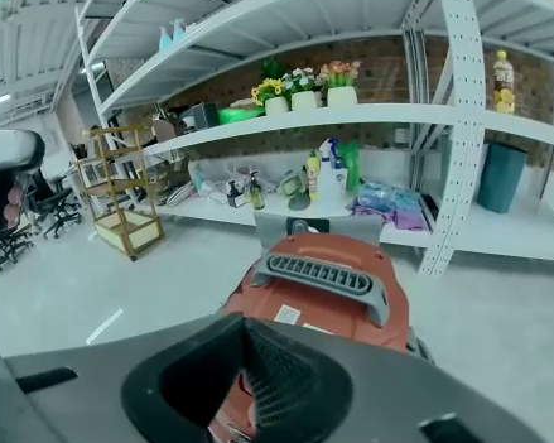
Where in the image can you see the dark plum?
I can't spot any dark plum.
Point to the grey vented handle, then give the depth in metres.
<328, 270>, 0.187 meters
